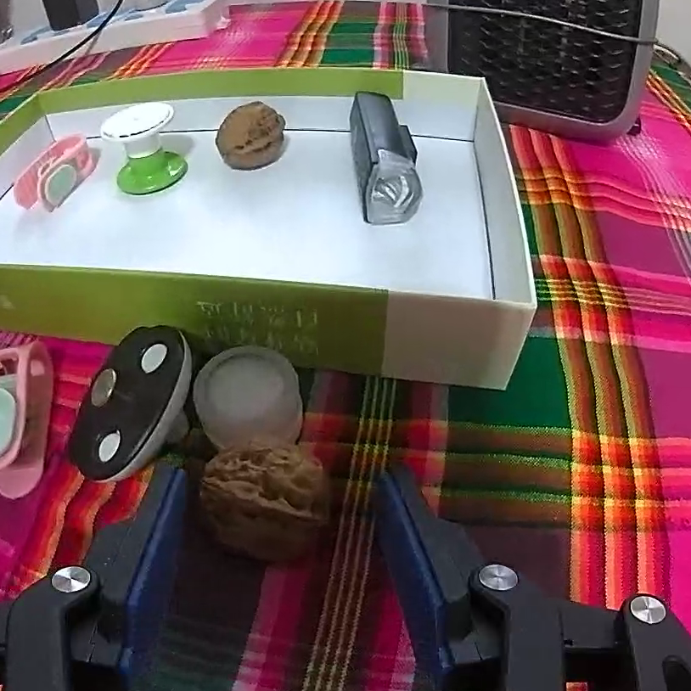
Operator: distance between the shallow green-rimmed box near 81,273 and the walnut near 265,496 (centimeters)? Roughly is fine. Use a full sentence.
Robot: The distance of the shallow green-rimmed box near 81,273 from the walnut near 265,496 is about 8 cm.
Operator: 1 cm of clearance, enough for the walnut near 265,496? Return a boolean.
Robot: False
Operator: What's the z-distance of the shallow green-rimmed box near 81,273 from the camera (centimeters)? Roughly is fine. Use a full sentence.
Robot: The shallow green-rimmed box near 81,273 has a depth from the camera of 14 cm.
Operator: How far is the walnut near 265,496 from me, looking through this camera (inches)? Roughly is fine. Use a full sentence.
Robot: Relative to the camera, the walnut near 265,496 sits at a depth of 4 in.
